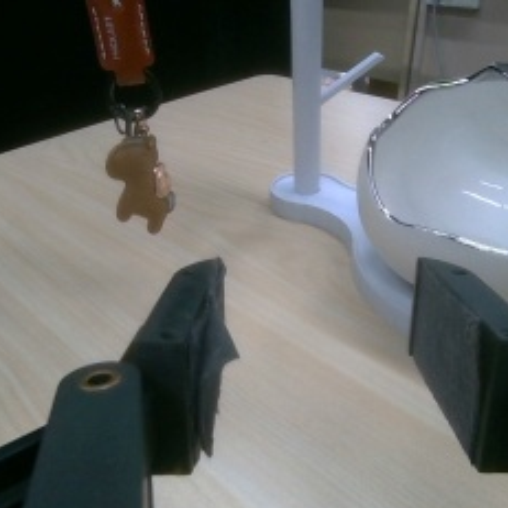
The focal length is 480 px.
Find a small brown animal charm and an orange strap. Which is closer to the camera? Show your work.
Small brown animal charm: at (133, 166), depth ≈ 24.0 cm
Orange strap: at (124, 23), depth ≈ 21.4 cm
Comparison: 21.4 < 24.0
Closer: orange strap
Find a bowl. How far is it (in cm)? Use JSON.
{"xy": [504, 177], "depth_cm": 28.1}
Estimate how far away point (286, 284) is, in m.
0.297
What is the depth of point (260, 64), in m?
0.818
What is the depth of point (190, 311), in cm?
8.0
